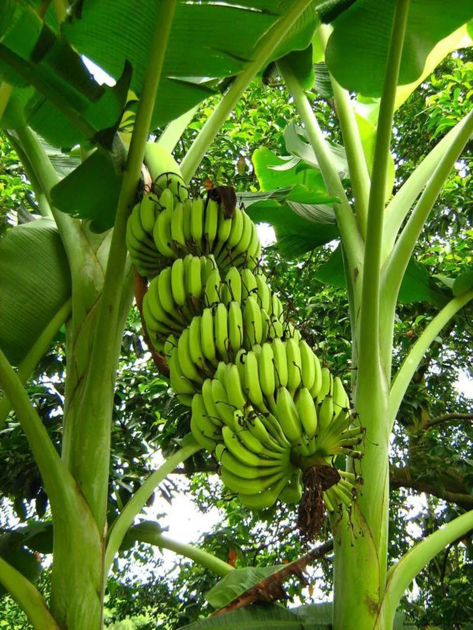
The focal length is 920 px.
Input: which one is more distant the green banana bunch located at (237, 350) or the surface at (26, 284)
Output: The surface at (26, 284) is the farther one.
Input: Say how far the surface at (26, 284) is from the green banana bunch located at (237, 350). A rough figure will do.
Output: About 0.8 m, straight-line.
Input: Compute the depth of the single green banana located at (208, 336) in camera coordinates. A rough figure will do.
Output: About 2.0 m.
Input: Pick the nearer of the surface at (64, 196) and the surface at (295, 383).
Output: The surface at (295, 383) is nearer the lens.
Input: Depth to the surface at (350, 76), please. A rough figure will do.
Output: I'd say 2.6 m.
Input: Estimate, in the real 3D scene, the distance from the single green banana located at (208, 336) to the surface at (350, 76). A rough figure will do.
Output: The distance is about 1.0 m.
